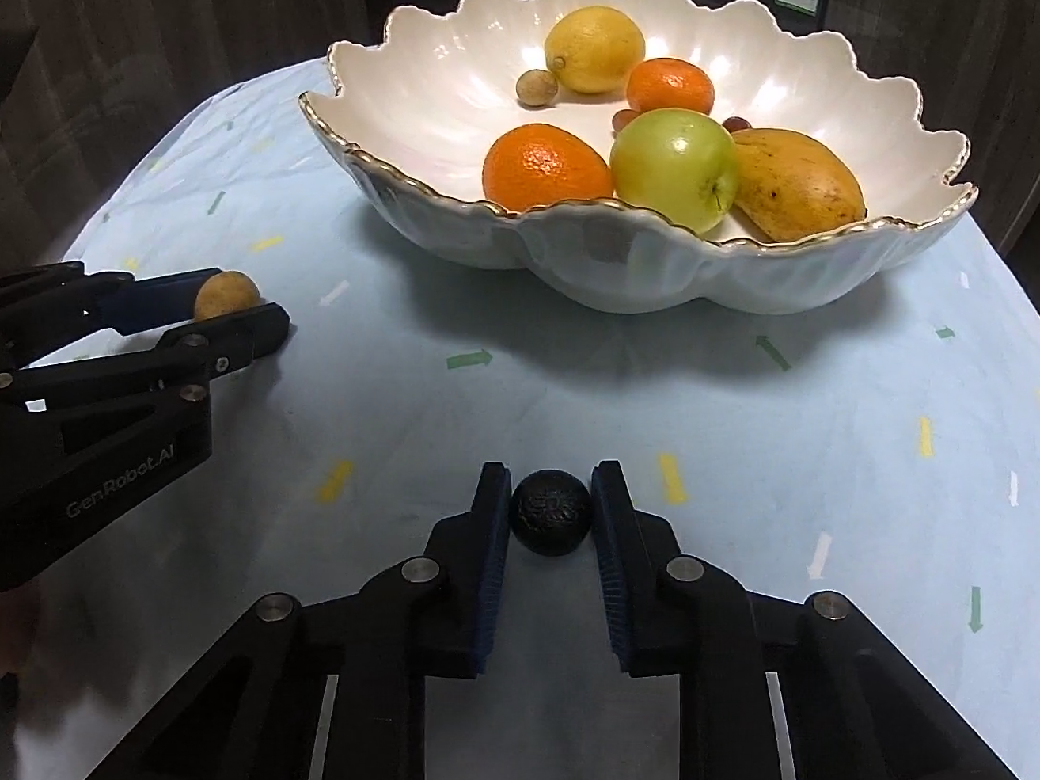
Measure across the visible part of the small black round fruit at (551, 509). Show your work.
Physical span ≈ 2.2 cm
Endpoints: (551, 469), (551, 557)
Span in the image = 557 − 469 = 88 px
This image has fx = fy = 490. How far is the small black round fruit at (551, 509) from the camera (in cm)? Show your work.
Distance = focal length × physical span / span in the image = 490 × 2.2 / 88 = 12.2 cm
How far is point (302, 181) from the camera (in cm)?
21.7
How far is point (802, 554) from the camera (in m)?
0.111
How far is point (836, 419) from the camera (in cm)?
13.6
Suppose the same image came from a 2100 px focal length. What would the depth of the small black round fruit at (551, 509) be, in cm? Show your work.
Distance = focal length × physical span / span in the image = 2100 × 2.2 / 88 = 52.5 cm
